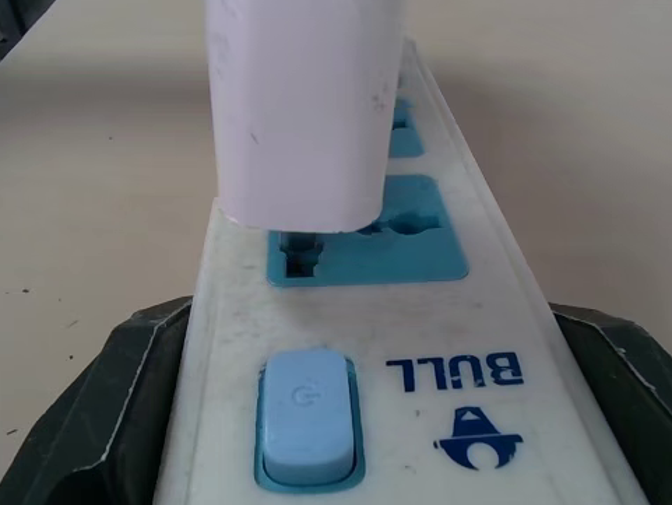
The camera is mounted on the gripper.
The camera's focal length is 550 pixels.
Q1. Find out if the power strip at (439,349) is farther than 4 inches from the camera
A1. No.

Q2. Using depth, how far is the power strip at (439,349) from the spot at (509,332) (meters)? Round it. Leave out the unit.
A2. 0.01

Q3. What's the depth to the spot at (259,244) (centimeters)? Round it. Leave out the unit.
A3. 9

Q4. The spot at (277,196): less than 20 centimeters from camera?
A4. Yes.

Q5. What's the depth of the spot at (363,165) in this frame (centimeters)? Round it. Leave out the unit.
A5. 7

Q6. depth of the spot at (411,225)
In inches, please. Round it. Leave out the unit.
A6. 4

